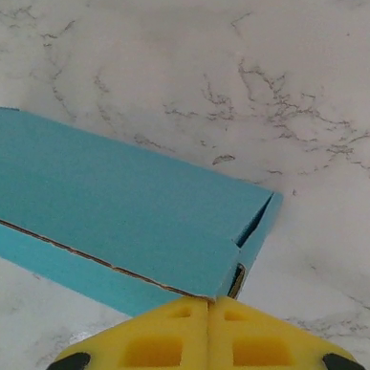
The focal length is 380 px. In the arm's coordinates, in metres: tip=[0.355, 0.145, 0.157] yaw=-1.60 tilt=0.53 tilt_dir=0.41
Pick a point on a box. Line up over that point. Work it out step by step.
Box: at (81, 196)
Where the gripper would land: (266, 239)
Offset right in the image ≈ -0.056 m
Offset up in the image ≈ 0.028 m
Image right, in the arm's axes = (cos(yaw), sin(yaw)) = (cos(-1.60), sin(-1.60)) = (-0.029, -1.000)
Image up, in the arm's axes = (-sin(yaw), cos(yaw)) = (1.000, -0.029)
Move = offset right × image right + offset up × image up = -0.056 × (-0.029, -1.000) + 0.028 × (1.000, -0.029) = (0.030, 0.055) m
Target = tip + move = (0.355, 0.145) + (0.030, 0.055) = (0.385, 0.200) m
Distance to move = √(0.030² + 0.055²) = 0.063 m
Lined up to begin with (within 0.02 m)? 0.063 ≥ 0.02, so no
